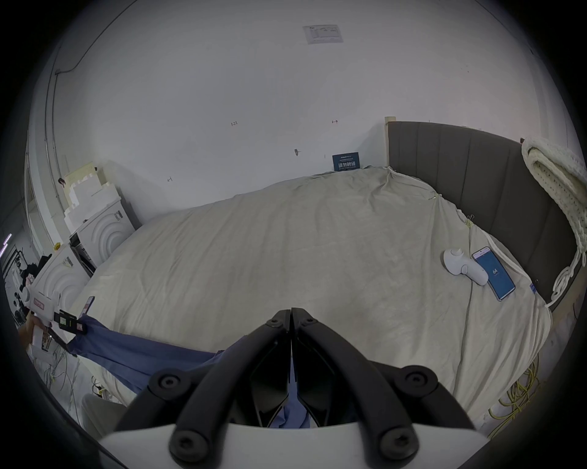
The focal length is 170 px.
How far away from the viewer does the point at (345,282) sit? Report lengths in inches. 14.3 in
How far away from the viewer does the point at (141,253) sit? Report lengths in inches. 26.9 in
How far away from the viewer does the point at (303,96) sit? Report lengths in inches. 32.4 in
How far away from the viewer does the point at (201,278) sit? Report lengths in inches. 18.1 in
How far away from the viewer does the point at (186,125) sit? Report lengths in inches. 34.6 in
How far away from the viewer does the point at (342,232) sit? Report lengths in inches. 19.8 in
